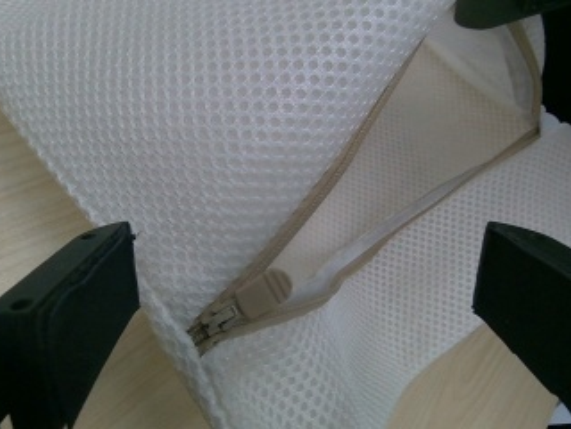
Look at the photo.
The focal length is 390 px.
Q1. Tell me the distance between the camera and the spot at pixel (332, 104). I need it in m. Reply in plain English.
A1. Relative to the camera, the spot at pixel (332, 104) sits at a depth of 0.122 m.

Q2. Say the depth of the spot at pixel (309, 133). I need it in m. Reply in plain English.
A2. The distance from the camera to the spot at pixel (309, 133) is 0.122 m.

Q3. Tell me the distance between the camera and the spot at pixel (72, 68). I need it in m. Reply in plain English.
A3. The camera depth at the spot at pixel (72, 68) is 0.129 m.

